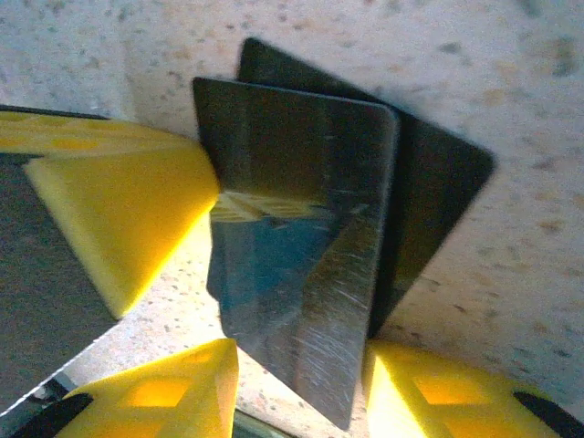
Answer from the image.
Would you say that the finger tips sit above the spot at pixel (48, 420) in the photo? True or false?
True

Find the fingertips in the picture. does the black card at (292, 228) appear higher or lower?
Higher

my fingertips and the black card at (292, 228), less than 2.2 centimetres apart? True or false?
False

